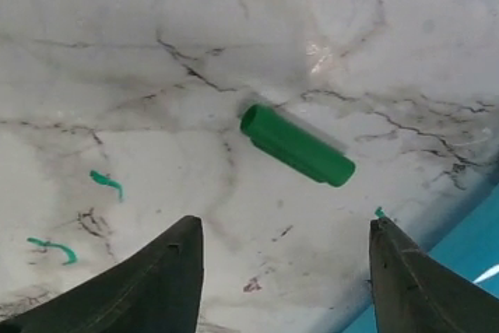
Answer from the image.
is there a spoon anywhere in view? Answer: no, there isn't
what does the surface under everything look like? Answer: white marble with dark veins
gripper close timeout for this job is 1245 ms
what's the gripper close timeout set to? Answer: 1245 ms
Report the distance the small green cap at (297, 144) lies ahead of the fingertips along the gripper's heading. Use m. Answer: 0.040 meters.
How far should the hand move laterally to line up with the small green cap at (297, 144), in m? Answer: Right 0.002 meters.
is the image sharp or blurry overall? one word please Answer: blurry
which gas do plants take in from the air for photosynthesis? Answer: carbon dioxide
